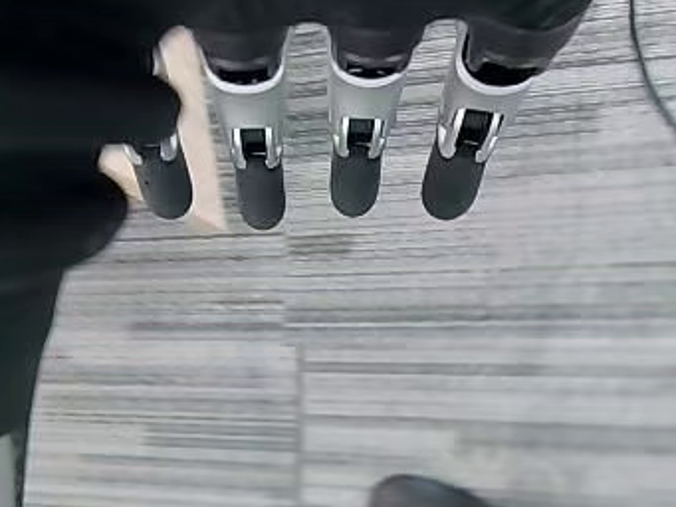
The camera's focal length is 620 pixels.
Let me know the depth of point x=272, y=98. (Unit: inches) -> approximately 6.2 in
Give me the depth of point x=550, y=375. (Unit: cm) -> approximately 59.3 cm
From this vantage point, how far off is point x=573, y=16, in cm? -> approximately 10.9 cm
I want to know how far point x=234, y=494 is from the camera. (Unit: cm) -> approximately 61.8 cm
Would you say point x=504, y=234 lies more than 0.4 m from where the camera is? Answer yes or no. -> yes
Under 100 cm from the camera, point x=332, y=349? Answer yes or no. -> yes
